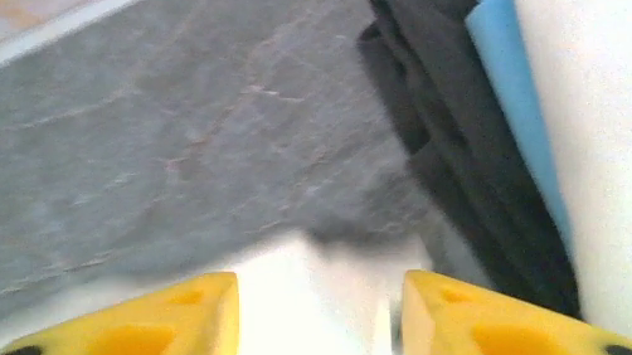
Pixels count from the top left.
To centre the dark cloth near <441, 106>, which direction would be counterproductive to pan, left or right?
Left
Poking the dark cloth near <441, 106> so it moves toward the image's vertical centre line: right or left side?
Right
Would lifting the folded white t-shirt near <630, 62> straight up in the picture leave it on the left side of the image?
No
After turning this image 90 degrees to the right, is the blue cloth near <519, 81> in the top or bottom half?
Bottom
